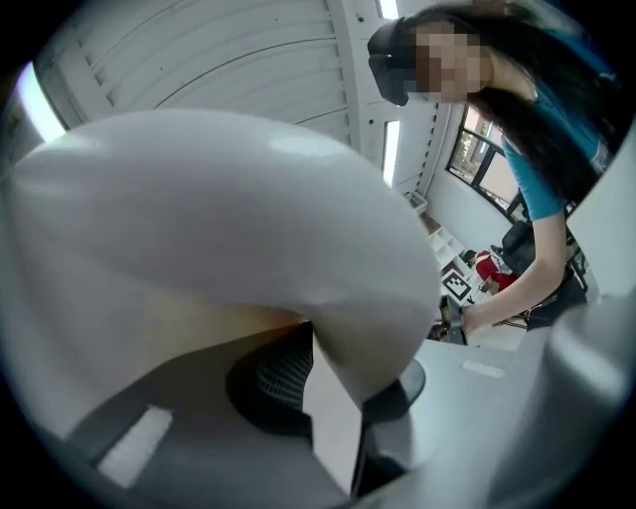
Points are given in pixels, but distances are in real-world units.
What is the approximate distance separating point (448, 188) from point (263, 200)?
3506 mm

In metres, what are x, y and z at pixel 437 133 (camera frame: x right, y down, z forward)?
(2.004, -1.985, 1.761)

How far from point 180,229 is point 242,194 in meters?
0.054

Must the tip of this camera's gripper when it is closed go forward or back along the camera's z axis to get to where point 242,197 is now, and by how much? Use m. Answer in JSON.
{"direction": "back", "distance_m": 0.027}

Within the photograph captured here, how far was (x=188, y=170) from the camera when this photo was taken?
0.080 metres

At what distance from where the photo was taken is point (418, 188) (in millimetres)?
2819

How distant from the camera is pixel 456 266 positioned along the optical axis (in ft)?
7.626

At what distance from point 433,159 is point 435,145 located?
0.883 ft

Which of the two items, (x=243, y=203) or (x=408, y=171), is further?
(x=408, y=171)

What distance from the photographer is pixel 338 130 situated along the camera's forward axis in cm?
139.5

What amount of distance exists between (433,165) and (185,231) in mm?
3474

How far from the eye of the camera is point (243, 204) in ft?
0.271

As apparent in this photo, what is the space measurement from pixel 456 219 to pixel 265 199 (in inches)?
142.62

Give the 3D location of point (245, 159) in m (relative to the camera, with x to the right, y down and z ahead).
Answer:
(-0.047, -0.058, 0.082)

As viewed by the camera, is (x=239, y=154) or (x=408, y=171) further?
(x=408, y=171)

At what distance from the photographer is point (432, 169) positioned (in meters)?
2.276

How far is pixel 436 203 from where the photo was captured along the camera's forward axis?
2668mm

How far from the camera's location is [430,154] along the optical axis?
83.59 inches

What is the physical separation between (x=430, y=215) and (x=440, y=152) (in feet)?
4.655

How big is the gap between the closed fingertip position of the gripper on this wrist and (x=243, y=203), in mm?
101

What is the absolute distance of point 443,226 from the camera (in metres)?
2.755

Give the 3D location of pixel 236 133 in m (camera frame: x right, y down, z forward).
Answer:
(-0.059, -0.082, 0.082)

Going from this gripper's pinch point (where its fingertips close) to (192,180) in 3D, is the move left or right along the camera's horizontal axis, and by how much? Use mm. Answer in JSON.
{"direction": "left", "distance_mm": 96}

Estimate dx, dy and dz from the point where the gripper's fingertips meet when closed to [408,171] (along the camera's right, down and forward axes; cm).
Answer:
(164.2, -151.6, 224.8)
